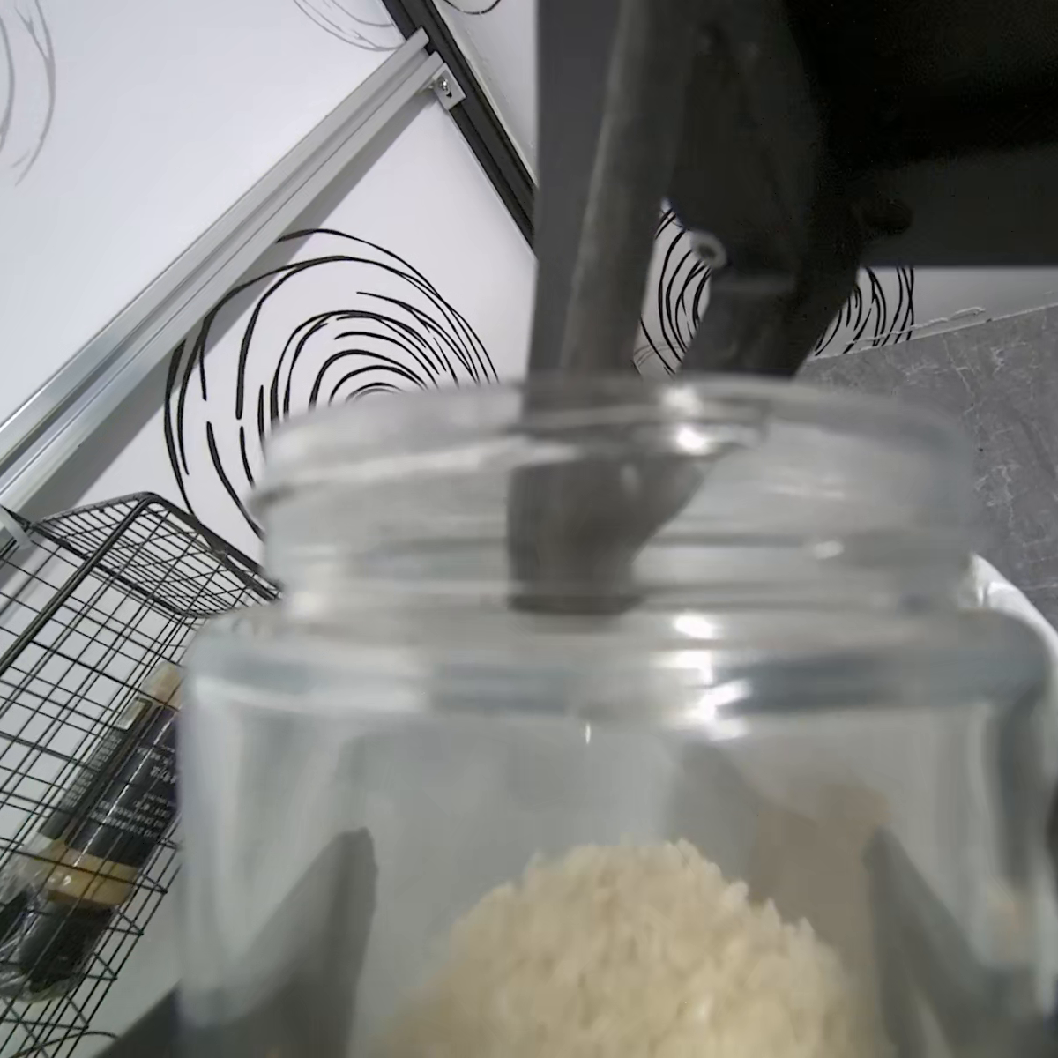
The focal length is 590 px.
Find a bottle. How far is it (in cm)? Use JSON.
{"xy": [17, 949], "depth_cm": 19.4}
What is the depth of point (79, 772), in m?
0.226
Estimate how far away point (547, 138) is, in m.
0.064
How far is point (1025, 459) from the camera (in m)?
0.477
